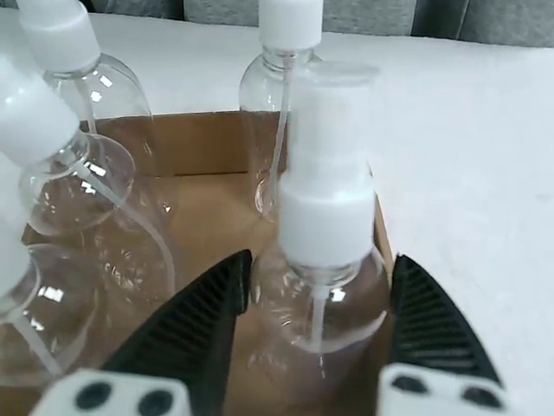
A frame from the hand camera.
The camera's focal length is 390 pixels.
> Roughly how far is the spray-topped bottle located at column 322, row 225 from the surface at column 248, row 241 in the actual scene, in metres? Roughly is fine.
Somewhere around 0.13 m.
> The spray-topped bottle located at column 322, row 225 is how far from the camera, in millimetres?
About 89 mm.
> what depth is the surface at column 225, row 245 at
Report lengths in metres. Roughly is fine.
Depth: 0.22 m.
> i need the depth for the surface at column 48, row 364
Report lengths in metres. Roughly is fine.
Depth: 0.11 m.
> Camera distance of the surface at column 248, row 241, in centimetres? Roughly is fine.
22 cm or so.
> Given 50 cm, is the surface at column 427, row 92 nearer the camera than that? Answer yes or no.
Yes.
